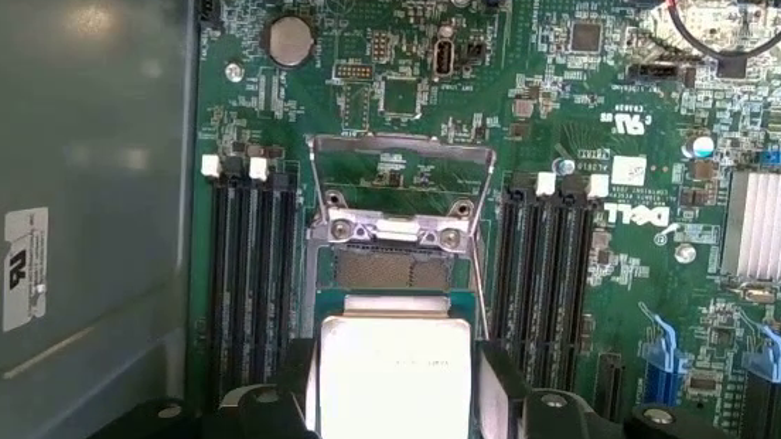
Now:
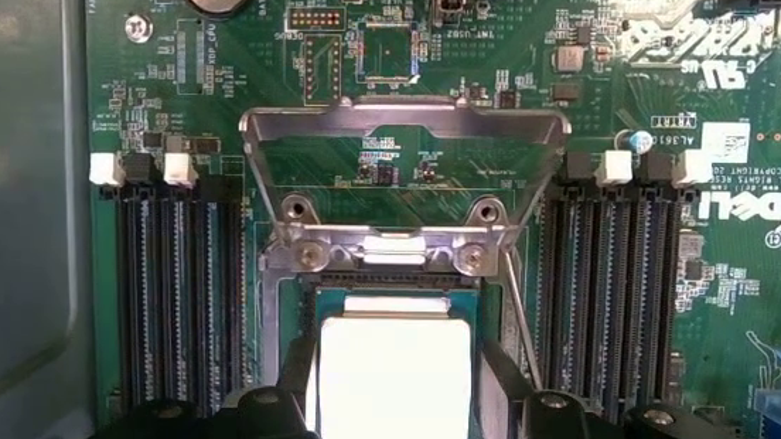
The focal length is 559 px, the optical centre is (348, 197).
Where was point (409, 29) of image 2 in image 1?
[416, 81]
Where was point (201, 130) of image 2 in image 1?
[272, 143]
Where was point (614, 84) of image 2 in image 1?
[553, 127]
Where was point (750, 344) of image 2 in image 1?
[641, 311]
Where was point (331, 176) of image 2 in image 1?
[358, 178]
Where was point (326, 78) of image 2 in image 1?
[358, 112]
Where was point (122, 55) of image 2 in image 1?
[222, 89]
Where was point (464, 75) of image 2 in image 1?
[452, 115]
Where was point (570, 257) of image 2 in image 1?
[517, 242]
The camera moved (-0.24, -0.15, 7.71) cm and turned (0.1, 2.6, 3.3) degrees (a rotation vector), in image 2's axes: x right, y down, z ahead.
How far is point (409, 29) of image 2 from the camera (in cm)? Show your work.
Match in image 1: (416, 81)
Lens distortion: small
Corrected for the turn = (416, 81) rotated by (-0.1, -2.6, -3.3) degrees = (384, 80)
Shift in y = 80 - 29 = 51 px
Pixels from centre = 80 - 197 = -117 px
Depth = (focal length * move down - pixels from centre * move ahead) / shift = (559 * (-0.15) - (-117) * 7.71) / 51 = (-83.85 - (-902.07)) / 51 = 818.22 / 51 = 16.0 cm
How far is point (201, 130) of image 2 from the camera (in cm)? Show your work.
Match in image 1: (272, 143)
Lens distortion: small
Corrected for the turn = (272, 143) rotated by (-0.1, -2.6, -3.3) degrees = (243, 149)
Shift in x = 243 - 201 = 42 px
Pixels from centre = 243 - 348 = -105 px
Depth = (focal length * move right - pixels from centre * move ahead) / shift = (559 * (-0.24) - (-105) * 7.71) / 42 = (-134.16 - (-809.55)) / 42 = 675.39 / 42 = 16.1 cm
